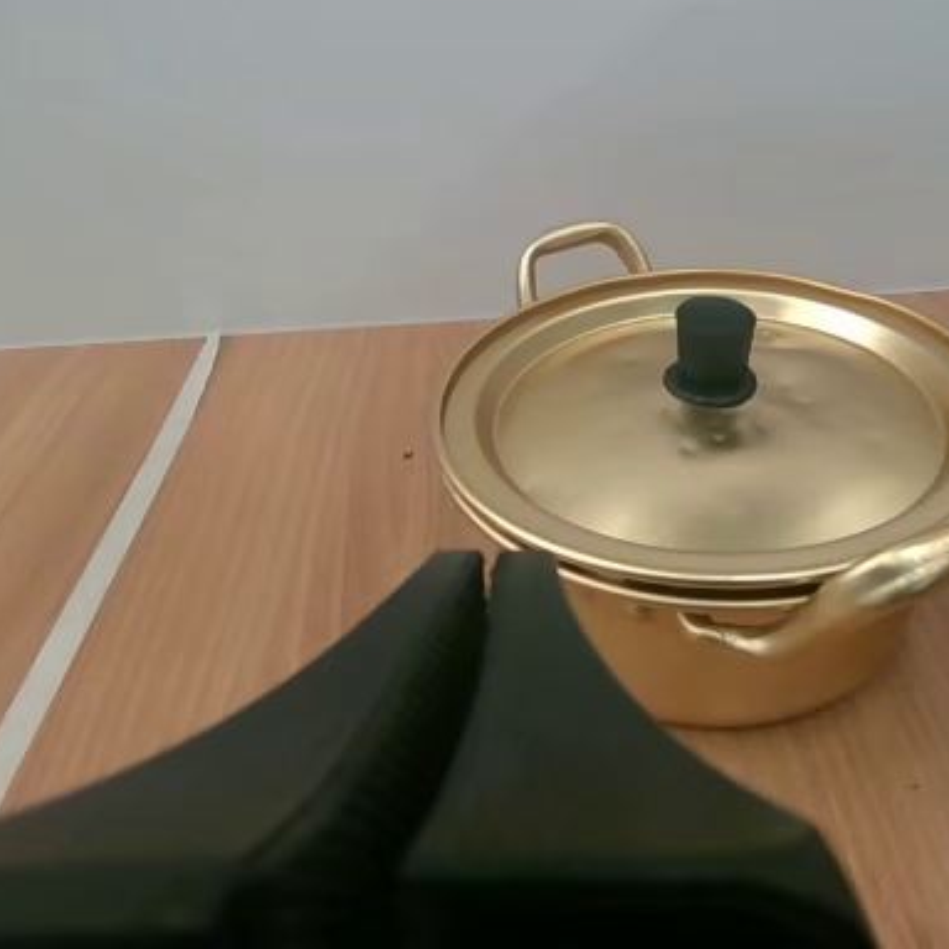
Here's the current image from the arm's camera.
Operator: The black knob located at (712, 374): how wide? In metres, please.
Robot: 0.020 metres
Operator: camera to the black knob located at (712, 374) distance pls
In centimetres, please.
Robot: 27.7 centimetres
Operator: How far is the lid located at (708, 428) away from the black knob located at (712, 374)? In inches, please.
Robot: 0.7 inches
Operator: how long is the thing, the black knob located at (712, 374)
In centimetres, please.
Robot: 3.1 centimetres
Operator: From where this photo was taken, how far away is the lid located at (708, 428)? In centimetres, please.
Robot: 27.0 centimetres
